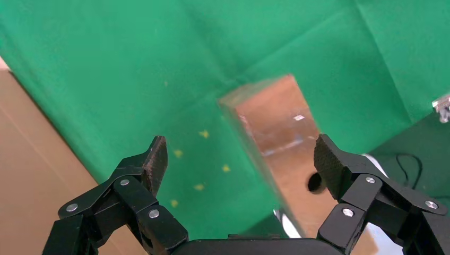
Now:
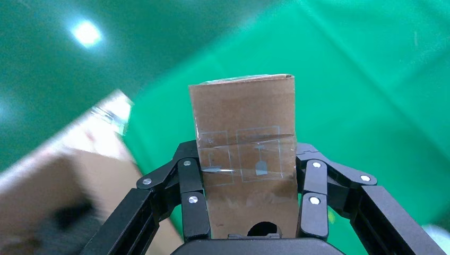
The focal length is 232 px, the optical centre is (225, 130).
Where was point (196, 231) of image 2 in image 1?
on the gripper
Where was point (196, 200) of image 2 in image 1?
on the gripper
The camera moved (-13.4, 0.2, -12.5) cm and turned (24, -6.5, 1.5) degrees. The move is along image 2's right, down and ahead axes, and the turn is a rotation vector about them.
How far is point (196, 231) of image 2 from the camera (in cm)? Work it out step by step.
In image 1: it moves with the camera, so can't triangulate
Depth by eye ≈ 7.6 cm
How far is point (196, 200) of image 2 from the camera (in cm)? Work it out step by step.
In image 1: it moves with the camera, so can't triangulate
Depth by eye ≈ 9.0 cm
